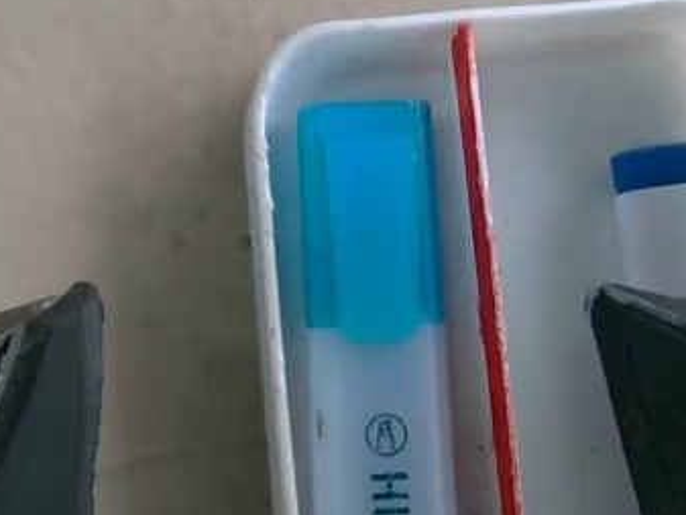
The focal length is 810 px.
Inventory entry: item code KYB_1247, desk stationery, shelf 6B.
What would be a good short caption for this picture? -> Capped highlighter in a divided white tray
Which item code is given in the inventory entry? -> The item code is KYB_1247.
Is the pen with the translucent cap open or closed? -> Closed, with its cap on
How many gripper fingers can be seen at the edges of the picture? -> Two gripper fingers are visible, one on each side.
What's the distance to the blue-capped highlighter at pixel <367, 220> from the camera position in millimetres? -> 131
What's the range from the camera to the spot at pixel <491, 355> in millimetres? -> 136
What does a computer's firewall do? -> It filters network traffic to block unwanted connections.
